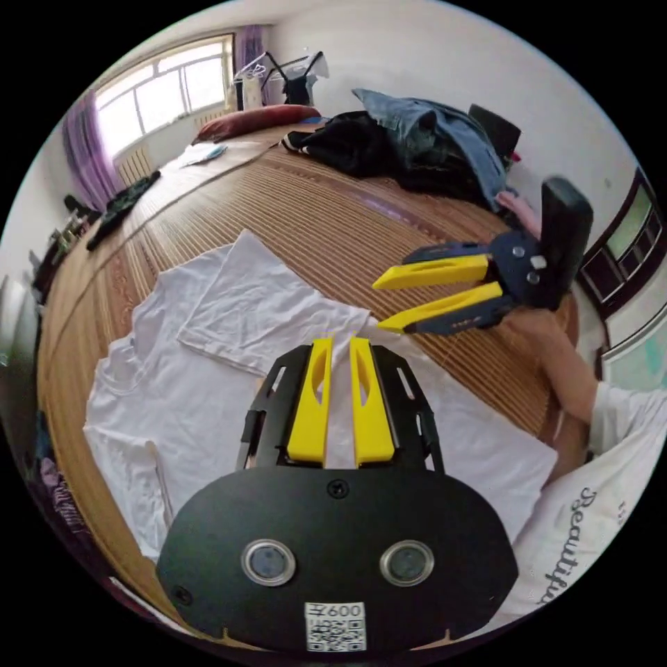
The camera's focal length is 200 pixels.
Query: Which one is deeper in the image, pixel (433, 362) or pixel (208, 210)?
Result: pixel (208, 210)
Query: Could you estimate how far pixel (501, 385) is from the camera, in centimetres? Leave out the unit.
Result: 48.4
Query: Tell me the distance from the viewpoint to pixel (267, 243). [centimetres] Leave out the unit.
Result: 65.7
